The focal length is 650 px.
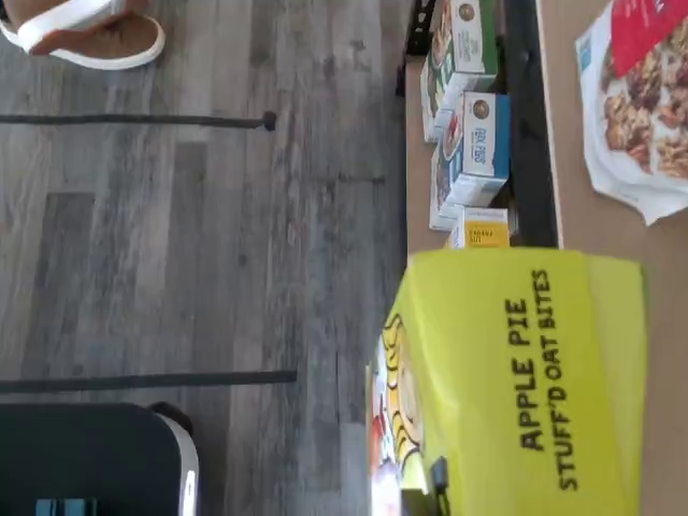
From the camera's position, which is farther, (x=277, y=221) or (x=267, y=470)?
(x=277, y=221)

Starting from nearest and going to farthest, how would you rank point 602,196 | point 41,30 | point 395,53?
point 602,196 → point 41,30 → point 395,53

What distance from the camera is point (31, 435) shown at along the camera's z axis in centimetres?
66.1

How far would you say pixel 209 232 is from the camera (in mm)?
1097

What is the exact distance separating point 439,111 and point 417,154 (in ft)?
0.412

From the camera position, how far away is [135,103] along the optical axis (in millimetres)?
1174

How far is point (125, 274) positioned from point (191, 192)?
0.583 ft

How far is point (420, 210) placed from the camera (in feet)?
3.458

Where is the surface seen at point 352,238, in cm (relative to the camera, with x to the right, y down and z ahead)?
(-0.2, -5.4, 110.5)

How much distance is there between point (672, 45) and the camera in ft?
0.928

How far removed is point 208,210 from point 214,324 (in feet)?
0.660

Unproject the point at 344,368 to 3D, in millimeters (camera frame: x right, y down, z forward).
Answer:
(-14, 157, 1034)

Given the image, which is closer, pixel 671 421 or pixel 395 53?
pixel 671 421

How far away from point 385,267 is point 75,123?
606 millimetres

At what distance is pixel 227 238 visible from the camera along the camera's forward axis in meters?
1.095

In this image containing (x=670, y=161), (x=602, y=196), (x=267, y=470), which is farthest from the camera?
(x=267, y=470)

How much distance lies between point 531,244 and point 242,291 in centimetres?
73.9

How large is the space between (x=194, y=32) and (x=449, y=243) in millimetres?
677

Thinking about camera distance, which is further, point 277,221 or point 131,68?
point 131,68

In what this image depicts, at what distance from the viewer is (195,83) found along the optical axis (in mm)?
1191

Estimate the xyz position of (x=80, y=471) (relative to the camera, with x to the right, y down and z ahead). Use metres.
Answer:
(-0.273, 0.201, 0.651)

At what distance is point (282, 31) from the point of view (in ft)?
4.048

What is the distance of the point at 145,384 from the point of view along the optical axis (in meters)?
1.013
